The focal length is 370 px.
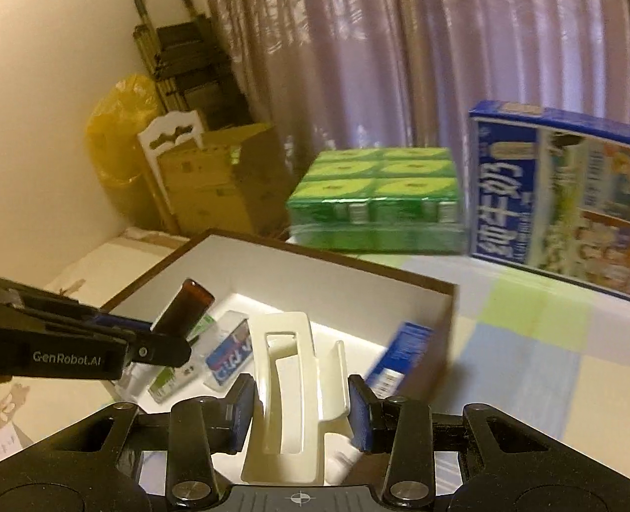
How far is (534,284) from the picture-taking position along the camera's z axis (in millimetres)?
466

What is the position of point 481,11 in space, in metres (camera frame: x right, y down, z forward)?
(0.600, -0.894, 1.029)

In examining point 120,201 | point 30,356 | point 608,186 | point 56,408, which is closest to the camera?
point 30,356

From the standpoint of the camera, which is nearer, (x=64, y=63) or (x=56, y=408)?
(x=56, y=408)

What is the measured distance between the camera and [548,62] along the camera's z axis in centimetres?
98.4

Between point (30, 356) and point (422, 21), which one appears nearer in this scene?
point (30, 356)

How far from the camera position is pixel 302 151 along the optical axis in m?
1.875

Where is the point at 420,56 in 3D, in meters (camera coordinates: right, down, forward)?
(0.392, -0.753, 1.208)

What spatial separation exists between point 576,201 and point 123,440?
20.13 inches

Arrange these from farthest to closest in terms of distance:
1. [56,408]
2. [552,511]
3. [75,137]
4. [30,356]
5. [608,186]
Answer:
1. [75,137]
2. [56,408]
3. [608,186]
4. [30,356]
5. [552,511]

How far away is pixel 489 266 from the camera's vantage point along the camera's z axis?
517mm

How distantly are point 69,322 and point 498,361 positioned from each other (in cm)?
40.7

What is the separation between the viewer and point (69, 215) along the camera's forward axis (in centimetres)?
139.3

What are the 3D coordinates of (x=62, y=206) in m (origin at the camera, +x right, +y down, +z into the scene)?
(-1.100, -0.243, 1.351)

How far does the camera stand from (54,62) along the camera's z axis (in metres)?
1.137

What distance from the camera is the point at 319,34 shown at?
144.9 centimetres

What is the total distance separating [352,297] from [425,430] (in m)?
0.335

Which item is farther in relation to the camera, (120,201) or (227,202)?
(120,201)

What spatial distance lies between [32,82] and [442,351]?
1.709 meters

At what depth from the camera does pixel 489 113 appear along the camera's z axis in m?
0.408

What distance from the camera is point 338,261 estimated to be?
39.7 cm

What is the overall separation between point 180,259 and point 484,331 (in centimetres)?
40.1

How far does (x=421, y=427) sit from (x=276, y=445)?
0.194 ft
